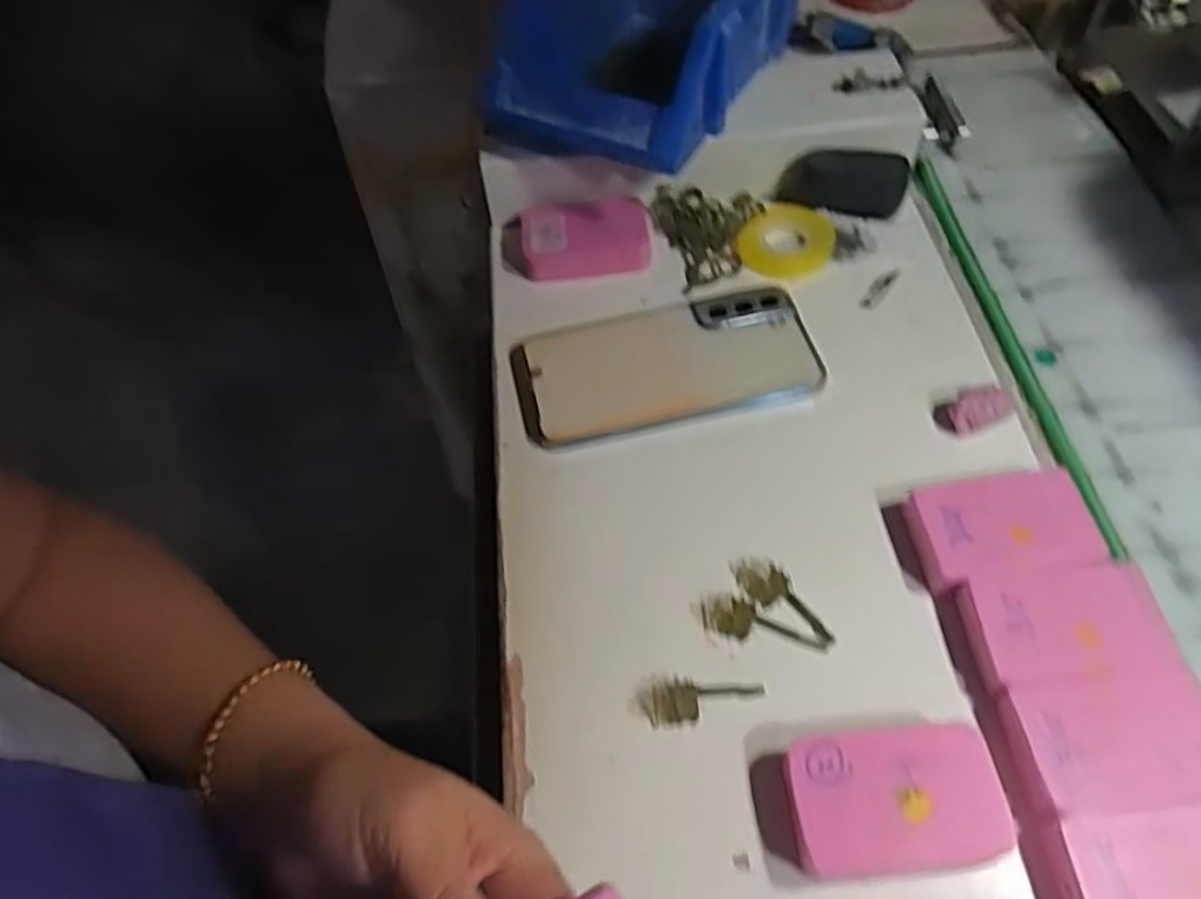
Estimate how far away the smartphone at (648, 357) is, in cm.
42.7
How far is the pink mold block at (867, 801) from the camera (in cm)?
29.7
